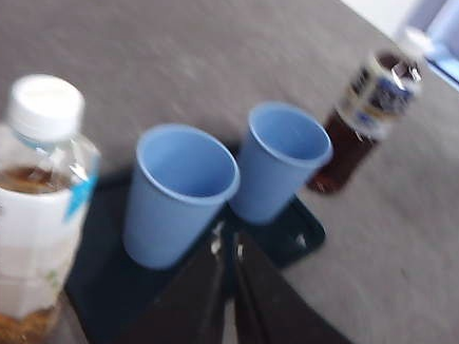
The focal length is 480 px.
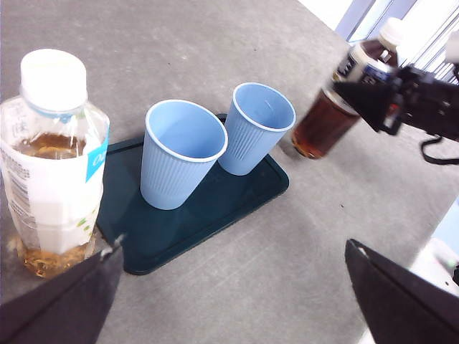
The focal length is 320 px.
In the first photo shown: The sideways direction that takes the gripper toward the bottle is left.
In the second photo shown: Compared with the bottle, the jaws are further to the left in the image.
